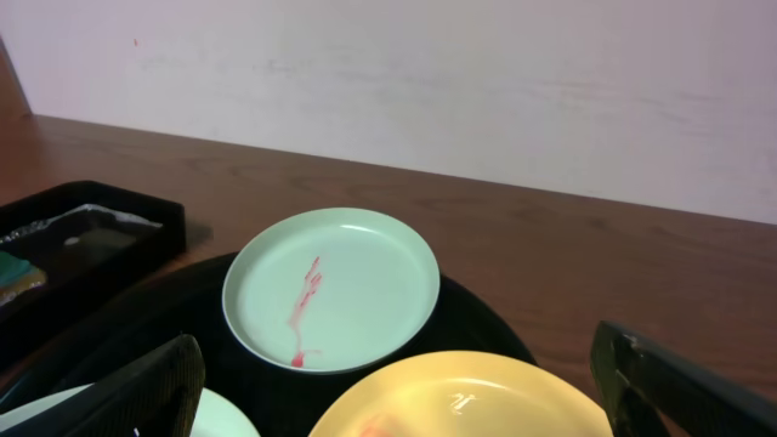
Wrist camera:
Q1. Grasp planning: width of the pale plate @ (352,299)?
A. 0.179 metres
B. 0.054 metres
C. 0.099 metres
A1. A. 0.179 metres

